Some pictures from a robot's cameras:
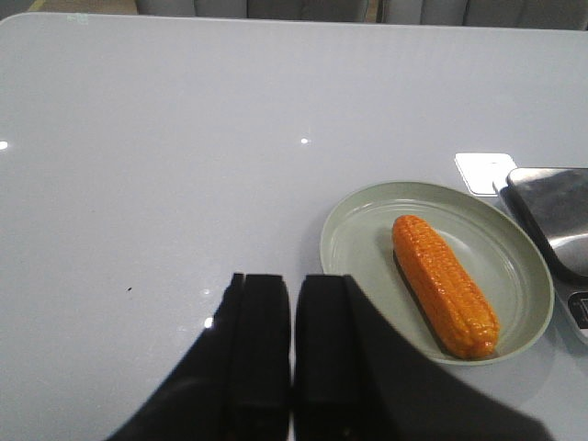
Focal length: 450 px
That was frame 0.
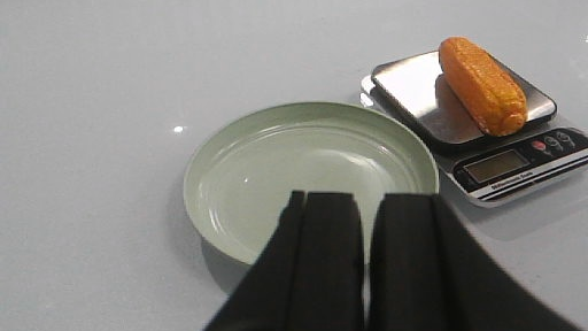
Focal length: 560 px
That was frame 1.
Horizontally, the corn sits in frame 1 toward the right.
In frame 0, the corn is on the right.
